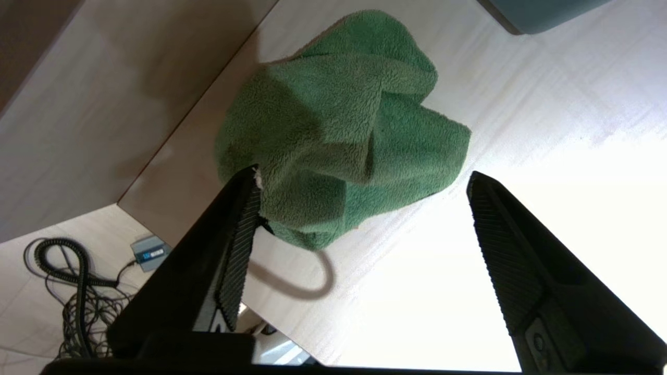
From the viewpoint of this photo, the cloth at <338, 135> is 19.7 cm away.
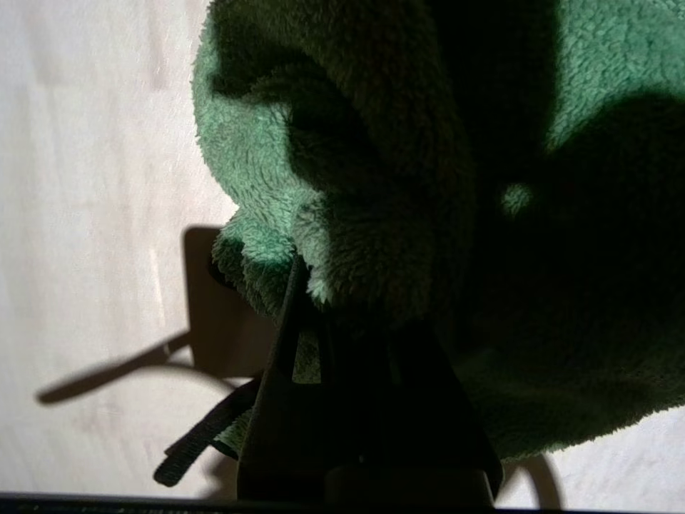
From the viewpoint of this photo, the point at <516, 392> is 13.3 cm away.
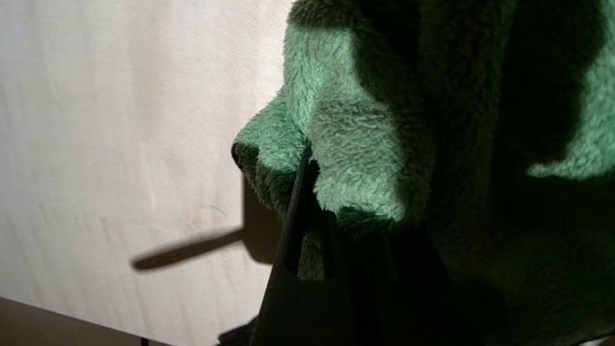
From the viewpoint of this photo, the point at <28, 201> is 18.8 cm away.
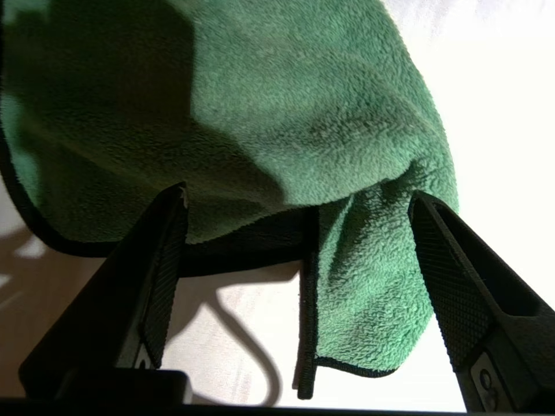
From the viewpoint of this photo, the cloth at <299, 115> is 15.1 cm away.
